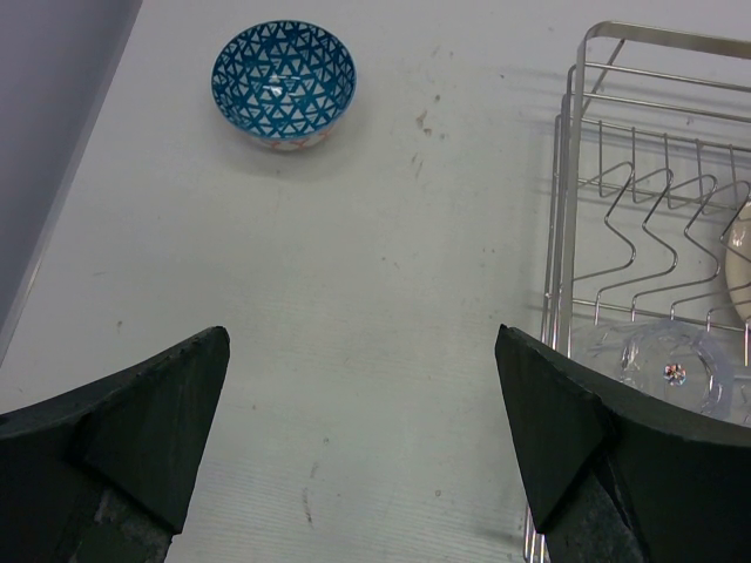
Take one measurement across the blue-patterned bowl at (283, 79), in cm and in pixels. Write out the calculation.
Actual size ≈ 10.6 cm
Opposite edges: (251, 134), (316, 26)
Size in pixels = sqrt((316 - 251)^2 + (134 - 26)^2) = 126 px
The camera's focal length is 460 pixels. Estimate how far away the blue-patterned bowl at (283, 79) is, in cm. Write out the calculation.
Distance from the camera = focal length * actual size / size in pixels = 460 * 10.6 / 126 = 38.7 cm
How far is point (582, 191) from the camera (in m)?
0.41
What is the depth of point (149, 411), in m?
0.10
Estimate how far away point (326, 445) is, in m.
0.35
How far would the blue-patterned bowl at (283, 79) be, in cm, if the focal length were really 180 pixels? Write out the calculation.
Distance from the camera = focal length * actual size / size in pixels = 180 * 10.6 / 126 = 15.1 cm
